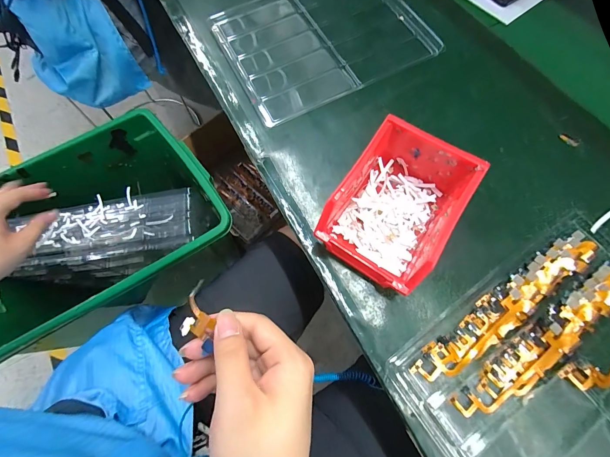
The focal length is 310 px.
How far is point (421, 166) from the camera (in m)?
0.276
